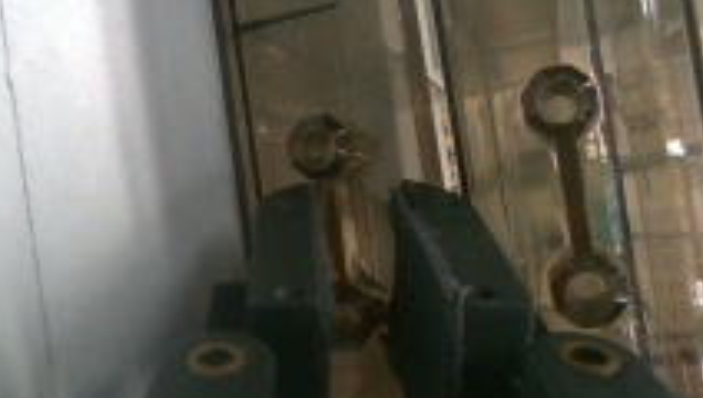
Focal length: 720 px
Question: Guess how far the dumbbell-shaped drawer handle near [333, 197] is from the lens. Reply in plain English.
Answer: The camera is 99 mm from the dumbbell-shaped drawer handle near [333, 197].

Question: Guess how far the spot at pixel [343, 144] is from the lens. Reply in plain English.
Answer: The camera is 96 mm from the spot at pixel [343, 144].

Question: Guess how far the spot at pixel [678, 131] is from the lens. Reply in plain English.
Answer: The camera is 102 mm from the spot at pixel [678, 131].

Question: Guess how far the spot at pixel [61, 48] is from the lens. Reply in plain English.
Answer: The camera is 81 mm from the spot at pixel [61, 48].

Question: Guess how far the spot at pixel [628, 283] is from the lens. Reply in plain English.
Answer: The camera is 103 mm from the spot at pixel [628, 283].

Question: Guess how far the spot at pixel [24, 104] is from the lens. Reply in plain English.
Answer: The camera is 74 mm from the spot at pixel [24, 104].

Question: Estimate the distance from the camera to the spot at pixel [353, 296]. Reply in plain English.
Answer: Roughly 97 mm from the viewpoint.

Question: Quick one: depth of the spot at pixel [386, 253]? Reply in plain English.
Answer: Around 100 mm.

